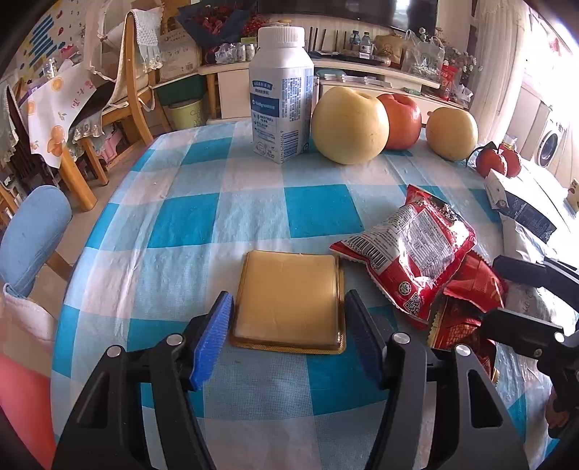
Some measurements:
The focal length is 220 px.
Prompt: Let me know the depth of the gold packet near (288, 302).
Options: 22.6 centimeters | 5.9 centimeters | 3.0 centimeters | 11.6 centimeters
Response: 11.6 centimeters

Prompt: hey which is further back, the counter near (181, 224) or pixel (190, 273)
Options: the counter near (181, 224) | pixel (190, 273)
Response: the counter near (181, 224)

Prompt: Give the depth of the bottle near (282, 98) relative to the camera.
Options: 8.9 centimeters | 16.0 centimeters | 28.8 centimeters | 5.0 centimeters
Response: 16.0 centimeters

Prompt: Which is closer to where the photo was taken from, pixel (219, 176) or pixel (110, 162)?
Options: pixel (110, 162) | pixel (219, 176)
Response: pixel (219, 176)

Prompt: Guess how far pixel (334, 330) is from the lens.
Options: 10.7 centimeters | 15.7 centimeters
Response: 10.7 centimeters

